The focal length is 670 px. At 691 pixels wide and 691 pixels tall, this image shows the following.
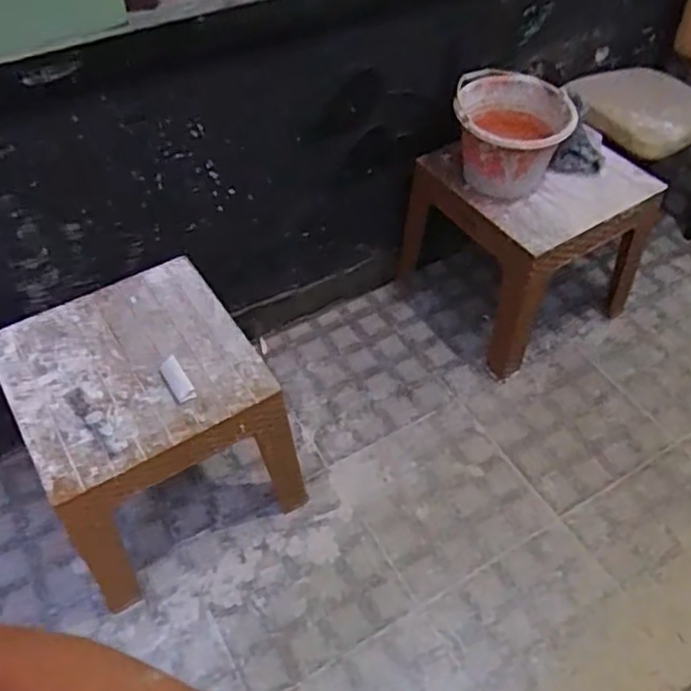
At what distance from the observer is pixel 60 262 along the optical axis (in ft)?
4.511

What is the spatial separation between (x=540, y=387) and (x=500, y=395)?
107 millimetres

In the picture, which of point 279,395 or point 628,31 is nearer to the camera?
point 279,395

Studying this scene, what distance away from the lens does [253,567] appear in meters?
1.503

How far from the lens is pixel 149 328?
53.23 inches

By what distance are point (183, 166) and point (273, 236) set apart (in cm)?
31.3

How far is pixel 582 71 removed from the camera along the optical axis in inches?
70.66

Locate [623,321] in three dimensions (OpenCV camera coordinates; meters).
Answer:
(0.783, -0.067, 1.892)

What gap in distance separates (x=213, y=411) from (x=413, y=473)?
0.613 meters

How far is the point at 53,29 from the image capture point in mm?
1006

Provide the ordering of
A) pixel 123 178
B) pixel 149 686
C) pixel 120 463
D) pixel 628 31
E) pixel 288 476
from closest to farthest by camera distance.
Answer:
pixel 149 686
pixel 120 463
pixel 123 178
pixel 288 476
pixel 628 31

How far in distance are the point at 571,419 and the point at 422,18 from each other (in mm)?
1015

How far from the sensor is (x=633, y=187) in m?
1.539

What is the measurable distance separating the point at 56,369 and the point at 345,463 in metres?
0.714

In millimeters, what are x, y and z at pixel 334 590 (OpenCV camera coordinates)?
(-24, 536, 1470)

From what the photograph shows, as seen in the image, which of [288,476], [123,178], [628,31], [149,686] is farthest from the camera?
[628,31]

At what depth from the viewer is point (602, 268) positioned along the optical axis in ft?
6.457

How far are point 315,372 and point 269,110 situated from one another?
2.348 feet

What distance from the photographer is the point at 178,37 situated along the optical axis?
117.9cm

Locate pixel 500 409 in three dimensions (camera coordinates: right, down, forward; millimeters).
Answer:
(403, 166, 1743)

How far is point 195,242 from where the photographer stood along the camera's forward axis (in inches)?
60.36

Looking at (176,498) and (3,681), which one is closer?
(3,681)

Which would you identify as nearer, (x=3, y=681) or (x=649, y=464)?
(x=3, y=681)
